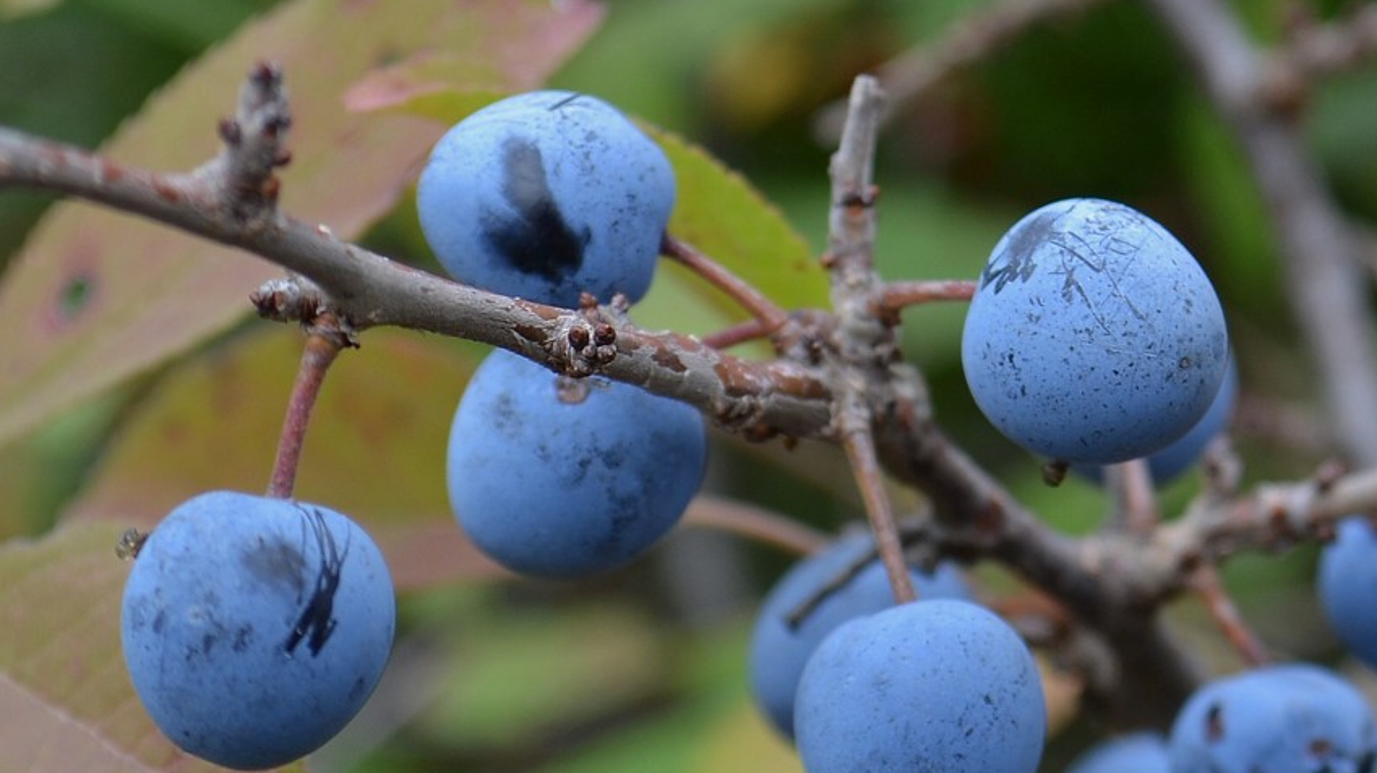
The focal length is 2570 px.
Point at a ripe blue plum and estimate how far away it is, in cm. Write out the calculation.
Position in the image: (255, 627)
Endpoints: (175, 744), (336, 512)
Size in pixels = sqrt((336 - 175)^2 + (744 - 512)^2) = 282 px
True size: about 1.4 cm
Depth = focal length * true size / size in pixels = 2570 * 1.4 / 282 = 12.8 cm
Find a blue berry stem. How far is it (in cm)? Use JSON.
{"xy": [304, 401], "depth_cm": 12.3}
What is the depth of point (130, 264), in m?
0.166
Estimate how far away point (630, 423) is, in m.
0.139
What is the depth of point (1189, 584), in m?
0.154
